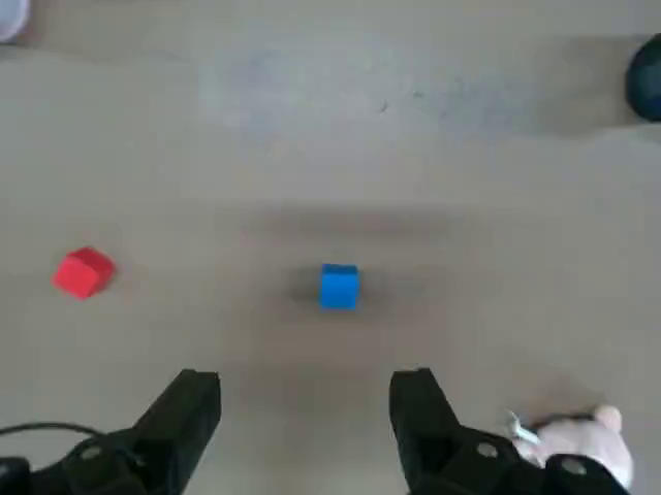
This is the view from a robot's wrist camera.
Operator: Does this frame include the blue block? Reply YES or NO.
Robot: YES.
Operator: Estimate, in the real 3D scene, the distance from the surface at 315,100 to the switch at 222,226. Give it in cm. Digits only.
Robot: Not found.
Operator: How much distance separates the camera from the red block? Give it in cm. Digits only.
Robot: 38.5
Operator: I need to know: is the surface at 493,170 over 30 cm from the camera? Reply YES or NO.
Robot: YES.
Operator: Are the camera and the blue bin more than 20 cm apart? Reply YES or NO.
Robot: Not found.
Operator: Along the viewing direction, how far away is the surface at 0,275? Give it in cm. Digits only.
Robot: 42.1
